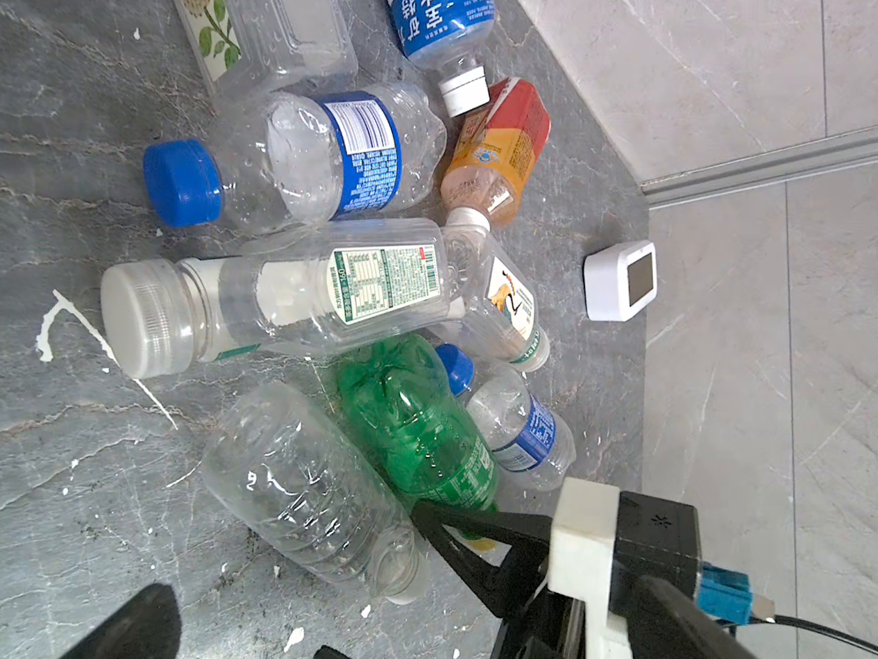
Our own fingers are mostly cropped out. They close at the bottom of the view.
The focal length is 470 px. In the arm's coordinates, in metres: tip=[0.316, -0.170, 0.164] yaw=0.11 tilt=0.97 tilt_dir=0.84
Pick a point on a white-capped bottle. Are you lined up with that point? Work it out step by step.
White-capped bottle: at (289, 292)
Spot straight below the gripper: (135, 509)
Gap right in the picture ≈ 0.035 m
Gap up in the picture ≈ 0.084 m
Picture right, in the arm's axes = (cos(yaw), sin(yaw)) = (cos(0.11), sin(0.11)) = (0.994, 0.110)
Picture up, in the arm's axes = (-sin(yaw), cos(yaw)) = (-0.110, 0.994)
Move = gap right × picture right + gap up × picture up = 0.035 × (0.994, 0.110) + 0.084 × (-0.110, 0.994) = (0.026, 0.087) m
New position = tip + move = (0.316, -0.170) + (0.026, 0.087) = (0.342, -0.083) m
Length of the move = √(0.026² + 0.087²) = 0.091 m
Lined up (within 0.02 m)? 0.091 ≥ 0.02, so no
